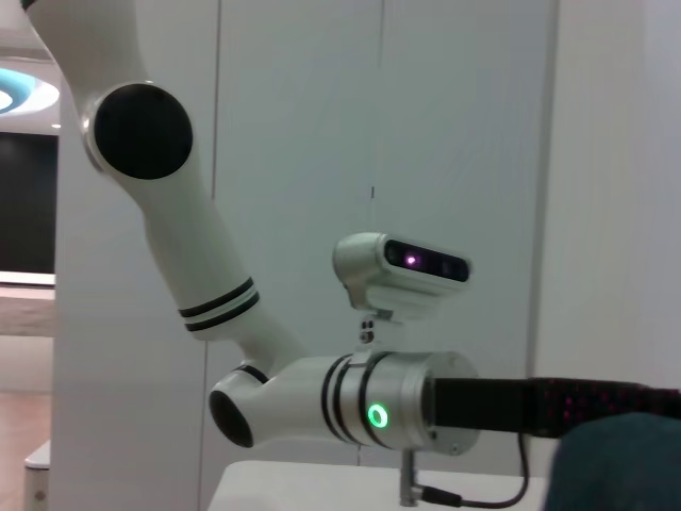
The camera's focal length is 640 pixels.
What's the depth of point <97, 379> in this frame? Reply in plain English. Point <97, 379> is at a depth of 4.5 feet.
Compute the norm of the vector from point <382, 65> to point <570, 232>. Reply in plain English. The real-world distance between point <382, 65> and point <570, 232> is approximately 1.7 feet.
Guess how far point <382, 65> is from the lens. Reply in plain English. Relative to the camera, point <382, 65> sits at a depth of 4.5 feet.
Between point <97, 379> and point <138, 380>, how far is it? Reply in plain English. The distance from point <138, 380> to point <97, 379> is 0.3 feet.
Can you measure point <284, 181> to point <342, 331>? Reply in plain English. Measured point to point, point <284, 181> and point <342, 331> are 1.1 feet apart.
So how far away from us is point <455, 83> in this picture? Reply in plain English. Looking through the camera, point <455, 83> is about 4.5 feet away.
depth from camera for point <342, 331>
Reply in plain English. Along the camera's viewing axis, point <342, 331> is 4.5 feet out.
